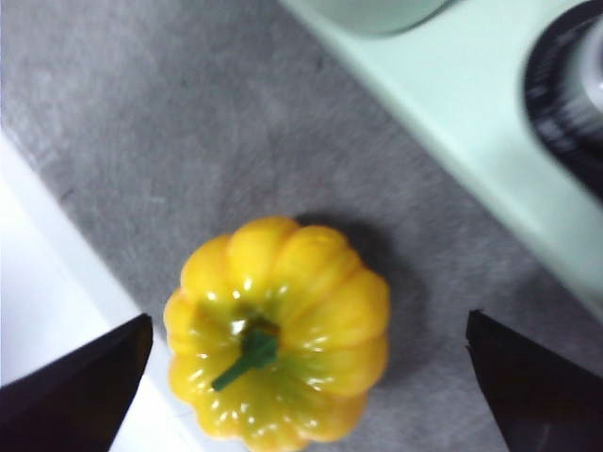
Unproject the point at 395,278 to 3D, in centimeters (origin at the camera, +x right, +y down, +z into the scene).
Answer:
(3.6, 2.2, 17.6)

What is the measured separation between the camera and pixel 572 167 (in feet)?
0.365

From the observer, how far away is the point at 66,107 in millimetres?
218

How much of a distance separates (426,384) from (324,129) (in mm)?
114

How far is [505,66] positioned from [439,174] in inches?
2.40

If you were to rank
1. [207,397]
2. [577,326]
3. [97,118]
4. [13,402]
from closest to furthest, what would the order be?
1. [13,402]
2. [207,397]
3. [577,326]
4. [97,118]

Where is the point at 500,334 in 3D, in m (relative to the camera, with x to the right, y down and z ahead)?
(0.047, 0.027, 0.104)

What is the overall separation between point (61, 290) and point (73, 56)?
0.392ft

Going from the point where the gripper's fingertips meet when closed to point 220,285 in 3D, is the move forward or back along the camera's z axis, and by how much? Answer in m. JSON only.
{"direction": "forward", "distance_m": 0.019}

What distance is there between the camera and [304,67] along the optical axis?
0.188 m

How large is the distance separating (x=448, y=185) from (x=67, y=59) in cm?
19.9

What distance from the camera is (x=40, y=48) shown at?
22.3cm

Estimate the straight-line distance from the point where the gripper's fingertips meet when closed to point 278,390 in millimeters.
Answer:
27

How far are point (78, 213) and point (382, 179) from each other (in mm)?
152

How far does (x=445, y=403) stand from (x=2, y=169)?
0.247 m

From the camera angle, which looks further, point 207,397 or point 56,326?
point 56,326

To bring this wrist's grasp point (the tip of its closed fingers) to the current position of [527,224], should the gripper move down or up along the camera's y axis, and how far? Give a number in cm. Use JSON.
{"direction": "up", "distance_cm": 3.0}

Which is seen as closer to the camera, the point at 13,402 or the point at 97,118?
the point at 13,402

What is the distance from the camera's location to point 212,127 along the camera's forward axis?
19.8 cm

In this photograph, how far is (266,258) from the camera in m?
0.140

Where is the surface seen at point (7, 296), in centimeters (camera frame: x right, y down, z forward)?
(-16.0, 3.8, 22.5)

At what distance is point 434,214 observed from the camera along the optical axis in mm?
173

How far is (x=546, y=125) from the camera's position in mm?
112

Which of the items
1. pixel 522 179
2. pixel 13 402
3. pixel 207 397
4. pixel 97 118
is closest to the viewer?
pixel 13 402

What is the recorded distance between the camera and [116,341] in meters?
0.104

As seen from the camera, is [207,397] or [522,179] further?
[207,397]

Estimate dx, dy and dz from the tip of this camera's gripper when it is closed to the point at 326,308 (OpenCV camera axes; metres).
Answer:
(0.004, -0.004, 0.008)
